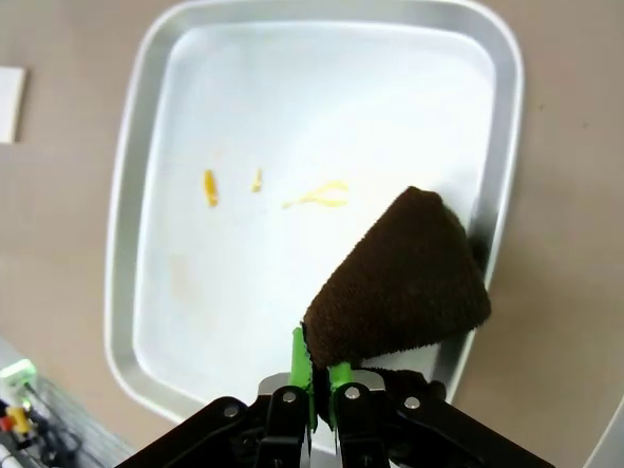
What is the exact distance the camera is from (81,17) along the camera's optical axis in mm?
357

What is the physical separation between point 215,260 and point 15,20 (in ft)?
1.886

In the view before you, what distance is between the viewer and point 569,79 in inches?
7.79

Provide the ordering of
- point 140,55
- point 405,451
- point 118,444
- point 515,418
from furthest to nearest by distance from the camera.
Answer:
1. point 118,444
2. point 140,55
3. point 515,418
4. point 405,451

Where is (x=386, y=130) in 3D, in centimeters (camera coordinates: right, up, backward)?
(5.0, 6.8, -24.7)

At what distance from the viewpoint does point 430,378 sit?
0.796ft

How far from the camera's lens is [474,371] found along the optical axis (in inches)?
9.29

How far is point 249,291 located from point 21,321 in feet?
1.376

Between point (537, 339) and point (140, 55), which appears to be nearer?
point (537, 339)

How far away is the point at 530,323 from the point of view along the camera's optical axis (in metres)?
0.221

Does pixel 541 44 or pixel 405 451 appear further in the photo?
pixel 541 44

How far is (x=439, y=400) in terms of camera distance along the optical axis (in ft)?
0.298

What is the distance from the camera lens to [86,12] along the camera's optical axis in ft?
1.163

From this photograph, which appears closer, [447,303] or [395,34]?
[447,303]

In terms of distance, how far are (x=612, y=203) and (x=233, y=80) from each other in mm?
288

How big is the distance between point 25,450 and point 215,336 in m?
0.929

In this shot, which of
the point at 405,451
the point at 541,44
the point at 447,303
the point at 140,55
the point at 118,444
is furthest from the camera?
the point at 118,444

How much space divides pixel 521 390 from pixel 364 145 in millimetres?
201

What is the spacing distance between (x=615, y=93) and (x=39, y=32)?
0.652 meters

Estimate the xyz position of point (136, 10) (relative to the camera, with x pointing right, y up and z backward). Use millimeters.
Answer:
(-179, 231, -322)

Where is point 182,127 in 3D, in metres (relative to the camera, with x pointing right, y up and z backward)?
(-0.109, 0.090, -0.305)

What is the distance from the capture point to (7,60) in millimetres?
433

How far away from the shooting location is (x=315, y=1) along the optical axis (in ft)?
0.798
